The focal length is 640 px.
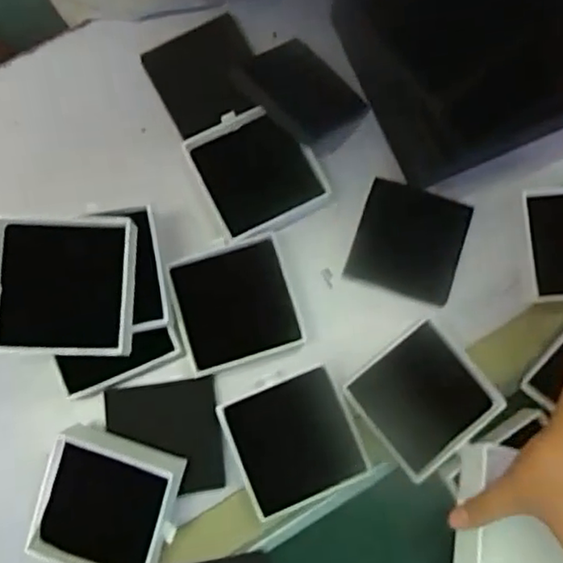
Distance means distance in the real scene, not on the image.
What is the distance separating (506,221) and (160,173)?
290mm

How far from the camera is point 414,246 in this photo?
0.509 metres

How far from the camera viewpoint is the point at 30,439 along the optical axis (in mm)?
489

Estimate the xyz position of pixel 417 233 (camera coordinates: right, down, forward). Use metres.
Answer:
(0.110, -0.039, 0.511)

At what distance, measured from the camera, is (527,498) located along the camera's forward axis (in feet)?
1.253

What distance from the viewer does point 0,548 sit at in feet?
1.595

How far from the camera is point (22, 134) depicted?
0.536 metres

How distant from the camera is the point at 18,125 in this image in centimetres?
53.5

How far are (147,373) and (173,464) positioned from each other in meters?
0.070

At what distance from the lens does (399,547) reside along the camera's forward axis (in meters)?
0.599

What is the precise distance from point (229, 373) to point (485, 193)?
258 mm

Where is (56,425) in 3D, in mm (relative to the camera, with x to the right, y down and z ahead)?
(-169, 108, 485)

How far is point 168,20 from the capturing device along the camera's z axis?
53.2 centimetres

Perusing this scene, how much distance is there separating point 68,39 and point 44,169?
114 millimetres

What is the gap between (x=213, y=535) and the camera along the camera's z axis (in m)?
0.481

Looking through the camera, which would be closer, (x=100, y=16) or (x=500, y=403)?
(x=500, y=403)

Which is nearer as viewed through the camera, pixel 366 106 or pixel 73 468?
pixel 73 468

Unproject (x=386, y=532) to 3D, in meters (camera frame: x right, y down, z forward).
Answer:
(0.100, 0.239, 0.609)

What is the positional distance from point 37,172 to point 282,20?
23.9 cm

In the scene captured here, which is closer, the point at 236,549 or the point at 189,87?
the point at 236,549

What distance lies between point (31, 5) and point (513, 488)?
1.471 m
